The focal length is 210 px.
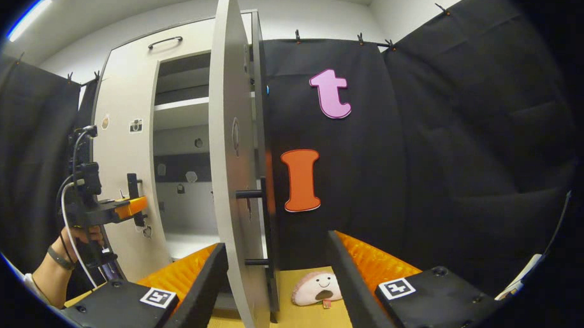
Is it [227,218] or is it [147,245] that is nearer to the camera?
[227,218]

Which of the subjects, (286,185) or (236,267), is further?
(286,185)

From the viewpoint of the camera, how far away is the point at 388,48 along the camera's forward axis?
97.3 cm

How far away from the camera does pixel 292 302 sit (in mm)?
598

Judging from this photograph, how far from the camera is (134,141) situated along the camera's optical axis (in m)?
0.40

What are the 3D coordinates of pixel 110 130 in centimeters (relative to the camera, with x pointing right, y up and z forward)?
(-49.7, 10.1, 39.3)

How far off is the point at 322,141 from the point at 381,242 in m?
0.65

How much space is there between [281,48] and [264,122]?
2.433 ft

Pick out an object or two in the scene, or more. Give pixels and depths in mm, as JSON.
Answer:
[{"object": "black cloth wall", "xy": [435, 144], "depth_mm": 763}, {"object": "shoe cabinet", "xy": [162, 53], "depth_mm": 397}, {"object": "small round plush toy", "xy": [317, 290], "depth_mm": 568}]

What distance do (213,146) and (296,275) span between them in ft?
2.85

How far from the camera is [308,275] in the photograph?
0.63 meters

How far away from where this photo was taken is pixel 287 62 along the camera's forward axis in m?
0.88

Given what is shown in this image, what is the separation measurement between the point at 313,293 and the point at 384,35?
7.315 feet

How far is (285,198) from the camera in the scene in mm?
867

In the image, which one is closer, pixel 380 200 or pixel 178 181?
pixel 178 181

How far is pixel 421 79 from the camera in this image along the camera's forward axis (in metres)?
0.80

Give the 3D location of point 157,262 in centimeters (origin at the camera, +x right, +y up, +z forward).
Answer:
(-35.6, -31.5, 40.8)

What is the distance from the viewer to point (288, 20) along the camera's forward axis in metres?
1.34
